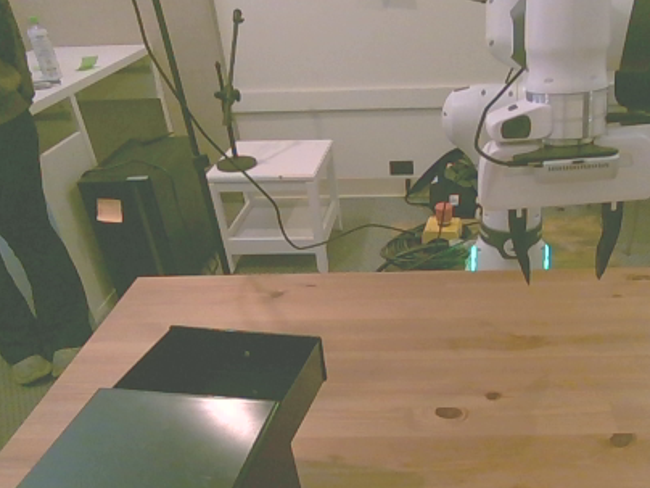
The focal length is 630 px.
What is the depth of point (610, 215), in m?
0.716
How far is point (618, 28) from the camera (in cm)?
67.3
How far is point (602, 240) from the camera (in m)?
0.730
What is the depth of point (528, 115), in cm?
64.9
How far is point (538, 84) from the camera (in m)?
0.643
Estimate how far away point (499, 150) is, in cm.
67.1
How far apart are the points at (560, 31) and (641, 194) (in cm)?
19.8
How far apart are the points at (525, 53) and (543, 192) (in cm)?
14.7
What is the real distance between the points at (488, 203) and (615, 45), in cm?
21.6
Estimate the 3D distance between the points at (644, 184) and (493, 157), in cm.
17.0
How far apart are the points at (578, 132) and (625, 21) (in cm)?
14.0
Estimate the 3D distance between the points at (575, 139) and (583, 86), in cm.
5.1
